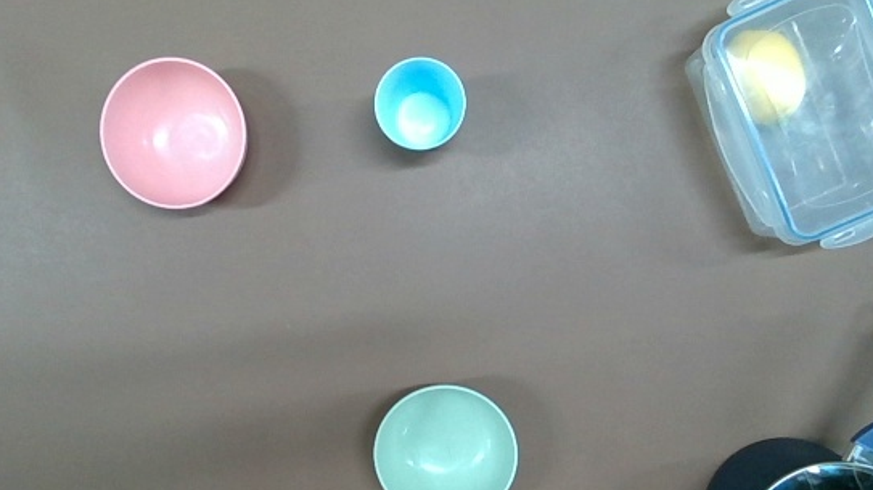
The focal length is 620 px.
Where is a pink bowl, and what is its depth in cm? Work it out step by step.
Location: (172, 124)
Edges: (173, 58), (173, 208)
Span in the image = 208 - 58 = 150 px
True span: about 13.7 cm
Depth = focal length * true span / span in the image = 620 * 13.7 / 150 = 56.6 cm
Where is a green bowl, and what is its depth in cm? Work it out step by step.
Location: (444, 439)
Edges: (375, 454), (516, 454)
Span in the image = 516 - 375 = 141 px
True span: about 13.8 cm
Depth = focal length * true span / span in the image = 620 * 13.8 / 141 = 60.7 cm
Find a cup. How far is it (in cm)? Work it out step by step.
Location: (420, 97)
Edges: (420, 57), (420, 150)
Span in the image = 150 - 57 = 93 px
True span: about 8.6 cm
Depth = focal length * true span / span in the image = 620 * 8.6 / 93 = 57.3 cm
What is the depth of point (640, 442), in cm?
62.3
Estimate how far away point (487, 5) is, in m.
0.581
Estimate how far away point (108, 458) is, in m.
0.647
